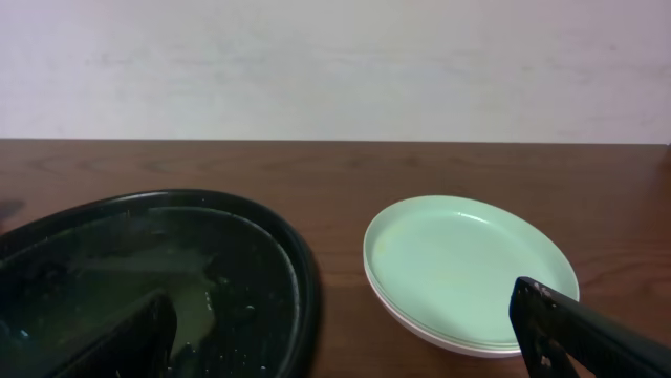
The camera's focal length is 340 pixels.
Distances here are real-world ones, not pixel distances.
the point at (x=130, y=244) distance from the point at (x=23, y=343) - 121 mm
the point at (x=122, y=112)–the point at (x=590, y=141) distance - 833 mm
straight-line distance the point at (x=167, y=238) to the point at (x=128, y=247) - 39 mm
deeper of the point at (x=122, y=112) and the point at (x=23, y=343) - the point at (x=122, y=112)
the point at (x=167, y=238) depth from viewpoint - 375 mm
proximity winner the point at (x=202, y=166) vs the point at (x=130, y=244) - the point at (x=130, y=244)
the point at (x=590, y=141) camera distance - 594 mm
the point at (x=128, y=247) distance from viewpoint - 364 mm
